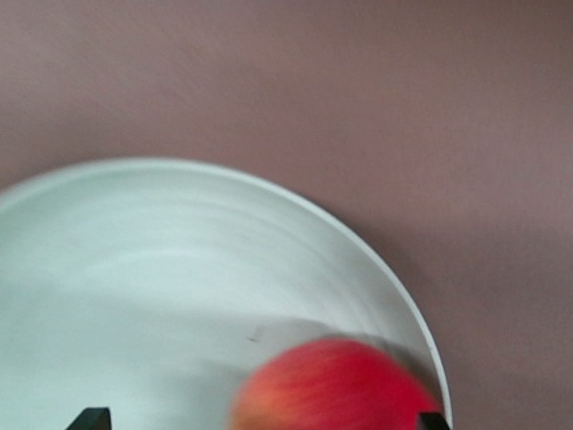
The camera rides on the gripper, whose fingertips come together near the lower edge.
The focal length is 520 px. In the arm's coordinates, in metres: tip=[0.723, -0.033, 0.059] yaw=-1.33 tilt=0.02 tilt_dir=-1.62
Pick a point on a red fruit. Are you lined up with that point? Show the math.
Red fruit: at (323, 420)
Going straight down, the gripper lands at: (268, 416)
Gap right in the image ≈ 0.018 m
Gap up in the image ≈ 0.001 m
Image right, in the arm's axes = (cos(yaw), sin(yaw)) = (cos(-1.33), sin(-1.33)) = (0.238, -0.971)
Image up, in the arm's axes = (-sin(yaw), cos(yaw)) = (0.971, 0.238)
Move = gap right × image right + gap up × image up = 0.018 × (0.238, -0.971) + 0.001 × (0.971, 0.238) = (0.005, -0.017) m
Goal = tip + move = (0.723, -0.033) + (0.005, -0.017) = (0.728, -0.050) m
Length of the move = √(0.005² + (-0.017)²) = 0.018 m
Lined up (within 0.02 m)? 0.018 < 0.02, so yes
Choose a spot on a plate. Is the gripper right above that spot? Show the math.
Plate: at (128, 286)
Going straight down, the gripper lands at: (268, 416)
Gap right in the image ≈ -0.058 m
Gap up in the image ≈ 0.034 m
Image right, in the arm's axes = (cos(yaw), sin(yaw)) = (cos(-1.33), sin(-1.33)) = (0.238, -0.971)
Image up, in the arm's axes = (-sin(yaw), cos(yaw)) = (0.971, 0.238)
Move = gap right × image right + gap up × image up = -0.058 × (0.238, -0.971) + 0.034 × (0.971, 0.238) = (0.019, 0.064) m
Goal = tip + move = (0.723, -0.033) + (0.019, 0.064) = (0.742, 0.031) m
Length of the move = √(0.019² + 0.064²) = 0.067 m
Lined up (within 0.02 m)? 0.067 ≥ 0.02, so no
